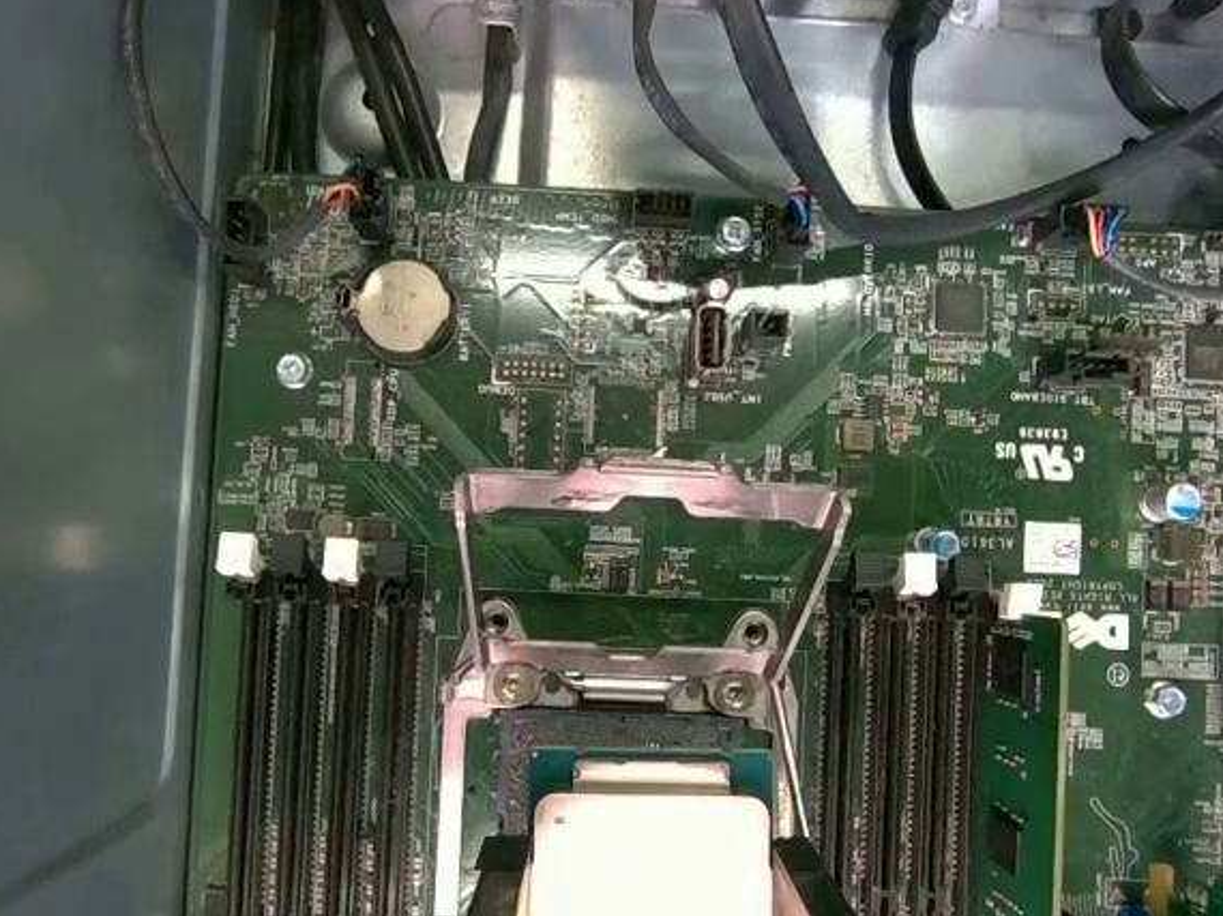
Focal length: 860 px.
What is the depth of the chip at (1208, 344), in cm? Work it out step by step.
Physical size ≈ 1.3 cm
Endpoints: (1207, 380), (1210, 324)
Size in pixels = √((1210 - 1207)² + (380 - 324)²) = 56 px
Distance from the camera = focal length × physical size / size in pixels = 860 × 1.3 / 56 = 20.0 cm
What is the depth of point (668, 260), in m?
0.188
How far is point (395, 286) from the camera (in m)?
0.180
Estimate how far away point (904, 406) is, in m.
0.189
